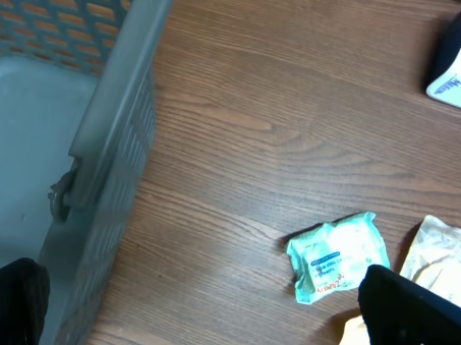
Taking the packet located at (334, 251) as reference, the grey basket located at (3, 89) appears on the left side in the photo.
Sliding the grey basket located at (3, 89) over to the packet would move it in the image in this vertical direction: down.
